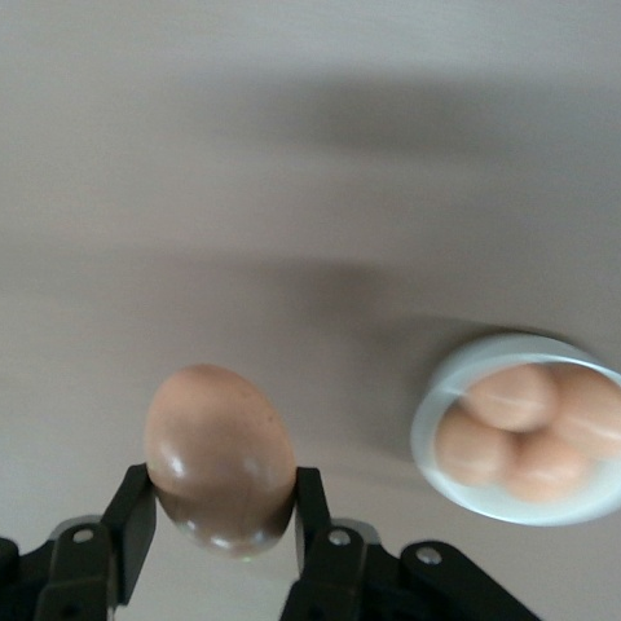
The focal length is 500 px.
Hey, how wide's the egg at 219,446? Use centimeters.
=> 4.2 centimeters, roughly.
